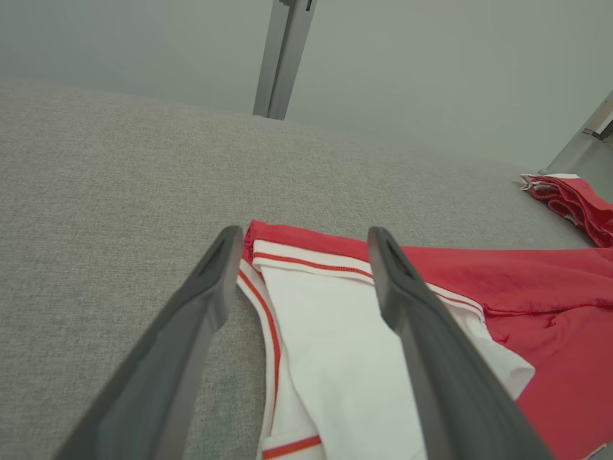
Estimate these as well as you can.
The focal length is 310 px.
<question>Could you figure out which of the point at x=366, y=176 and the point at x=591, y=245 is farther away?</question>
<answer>the point at x=591, y=245</answer>
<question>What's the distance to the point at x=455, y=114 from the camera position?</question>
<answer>82.2 centimeters</answer>
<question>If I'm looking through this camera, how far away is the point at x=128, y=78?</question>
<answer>57.5 centimeters</answer>
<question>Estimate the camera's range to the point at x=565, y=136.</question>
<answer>98.6 centimeters</answer>
